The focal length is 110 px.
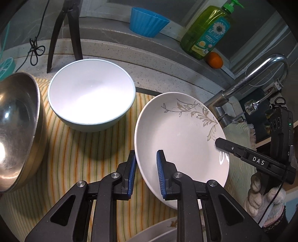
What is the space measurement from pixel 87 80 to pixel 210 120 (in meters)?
0.207

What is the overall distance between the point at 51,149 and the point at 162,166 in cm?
14.5

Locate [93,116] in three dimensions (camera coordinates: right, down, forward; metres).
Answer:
(-0.052, -0.007, 0.101)

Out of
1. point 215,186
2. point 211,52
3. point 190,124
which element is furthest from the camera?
point 211,52

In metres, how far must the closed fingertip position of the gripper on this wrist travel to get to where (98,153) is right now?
0.067

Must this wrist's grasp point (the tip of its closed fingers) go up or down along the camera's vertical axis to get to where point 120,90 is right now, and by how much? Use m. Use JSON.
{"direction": "up", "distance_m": 0.074}

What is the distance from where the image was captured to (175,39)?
327 millimetres

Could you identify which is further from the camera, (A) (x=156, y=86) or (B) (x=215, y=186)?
(A) (x=156, y=86)

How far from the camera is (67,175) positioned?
0.109m

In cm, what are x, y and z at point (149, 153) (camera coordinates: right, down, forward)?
(0.3, 3.8, 14.0)

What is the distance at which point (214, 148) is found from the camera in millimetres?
183

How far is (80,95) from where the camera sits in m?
0.105

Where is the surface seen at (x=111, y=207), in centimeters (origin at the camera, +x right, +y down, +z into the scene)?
(-2.0, 4.5, 4.8)

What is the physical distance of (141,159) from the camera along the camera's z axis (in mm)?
115

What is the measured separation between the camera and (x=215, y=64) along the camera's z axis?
324 millimetres

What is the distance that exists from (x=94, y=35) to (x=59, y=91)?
0.225 metres

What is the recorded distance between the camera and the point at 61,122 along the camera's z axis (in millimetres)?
134

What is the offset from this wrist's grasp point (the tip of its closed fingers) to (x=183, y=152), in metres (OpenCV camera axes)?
(0.056, 0.010, 0.037)

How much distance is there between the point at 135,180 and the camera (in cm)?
14.5

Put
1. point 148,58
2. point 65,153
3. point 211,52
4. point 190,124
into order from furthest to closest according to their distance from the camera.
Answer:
point 211,52
point 148,58
point 190,124
point 65,153

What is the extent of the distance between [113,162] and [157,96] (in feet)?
0.354

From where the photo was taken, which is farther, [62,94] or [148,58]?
[148,58]

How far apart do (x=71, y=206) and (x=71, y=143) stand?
104 mm

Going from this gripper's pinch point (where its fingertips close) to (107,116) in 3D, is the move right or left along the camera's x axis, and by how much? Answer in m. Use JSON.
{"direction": "left", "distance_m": 0.039}

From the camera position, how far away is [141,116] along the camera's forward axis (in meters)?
0.132

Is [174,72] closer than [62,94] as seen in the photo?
No

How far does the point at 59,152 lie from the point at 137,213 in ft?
0.449
